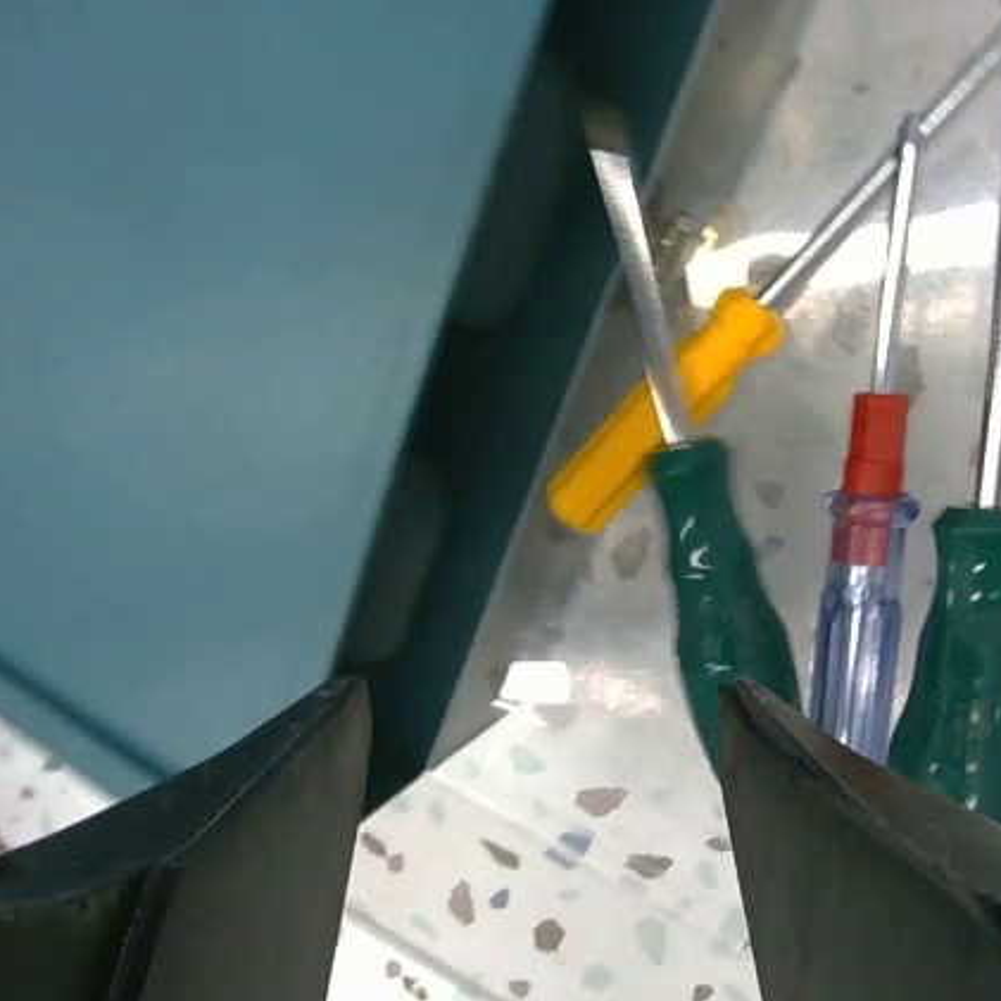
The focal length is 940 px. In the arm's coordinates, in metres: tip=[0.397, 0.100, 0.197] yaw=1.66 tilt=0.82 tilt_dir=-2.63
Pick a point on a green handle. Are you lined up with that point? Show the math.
Green handle: pixel (731, 636)
Spot straight below the gripper: (673, 611)
Gap right in the picture ≈ 0.015 m
Gap up in the picture ≈ -0.004 m
Picture right, in the arm's axes = (cos(yaw), sin(yaw)) = (cos(1.66), sin(1.66)) = (-0.089, 0.996)
Picture up, in the arm's axes = (-sin(yaw), cos(yaw)) = (-0.996, -0.089)
Move = gap right × picture right + gap up × picture up = 0.015 × (-0.089, 0.996) + (-0.004) × (-0.996, -0.089) = (0.003, 0.015) m
Goal = tip + move = (0.397, 0.100) + (0.003, 0.015) = (0.400, 0.115) m
Distance to move = √(0.003² + 0.015²) = 0.015 m
Lined up (within 0.02 m)? 0.015 < 0.02, so yes
